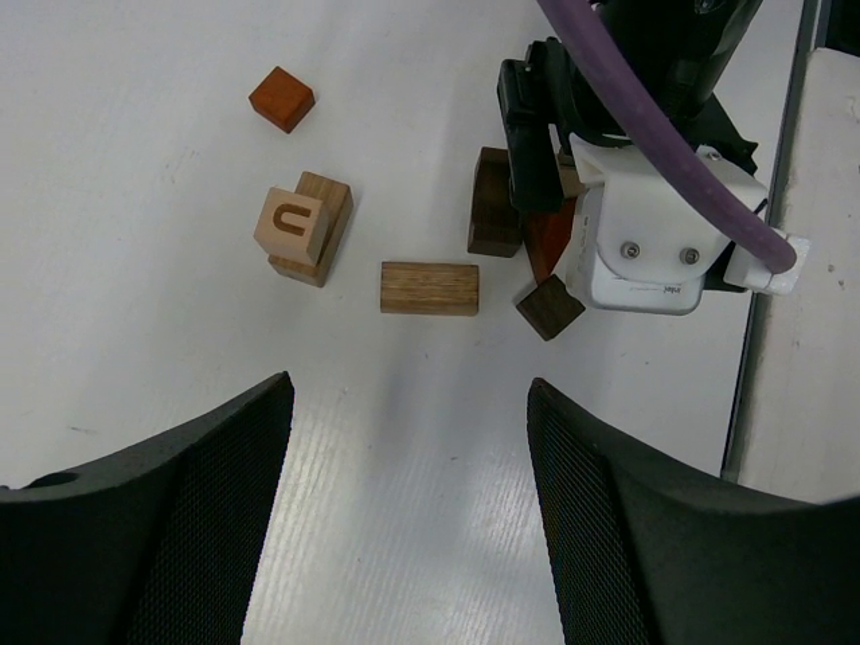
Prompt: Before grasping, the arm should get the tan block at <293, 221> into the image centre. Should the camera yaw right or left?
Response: left

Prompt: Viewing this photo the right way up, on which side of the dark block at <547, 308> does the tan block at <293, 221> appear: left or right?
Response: left

